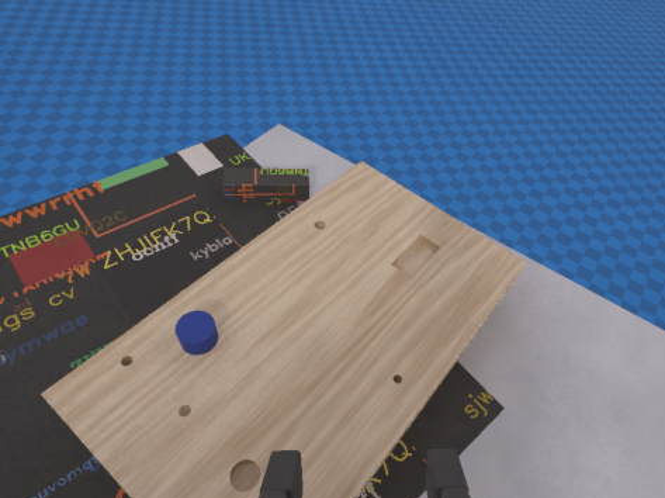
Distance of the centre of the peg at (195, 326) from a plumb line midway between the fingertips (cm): 10
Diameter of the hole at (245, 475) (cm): 1
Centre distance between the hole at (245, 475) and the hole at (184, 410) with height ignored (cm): 4
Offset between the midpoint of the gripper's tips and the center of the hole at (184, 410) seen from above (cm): 8
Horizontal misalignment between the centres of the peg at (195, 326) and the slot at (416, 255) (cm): 12
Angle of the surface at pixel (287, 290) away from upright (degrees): 90
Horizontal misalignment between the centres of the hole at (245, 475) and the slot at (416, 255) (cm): 14
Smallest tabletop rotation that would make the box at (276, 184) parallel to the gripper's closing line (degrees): 7
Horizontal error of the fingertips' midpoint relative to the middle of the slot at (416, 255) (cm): 13
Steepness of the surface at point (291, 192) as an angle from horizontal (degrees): 88
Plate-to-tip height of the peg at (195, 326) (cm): 1
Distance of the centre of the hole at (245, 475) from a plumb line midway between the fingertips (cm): 4
